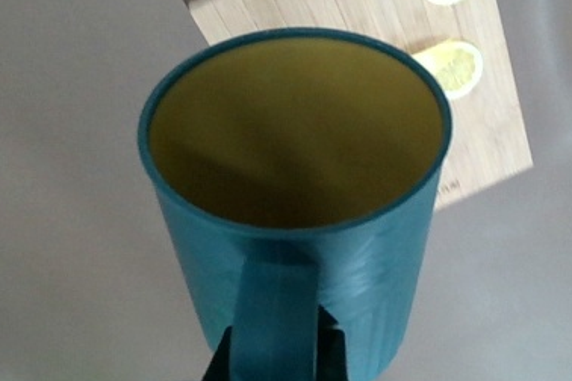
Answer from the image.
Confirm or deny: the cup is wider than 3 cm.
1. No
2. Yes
2

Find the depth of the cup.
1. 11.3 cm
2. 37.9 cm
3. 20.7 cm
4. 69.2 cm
3

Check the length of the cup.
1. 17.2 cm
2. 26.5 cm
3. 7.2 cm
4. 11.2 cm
4

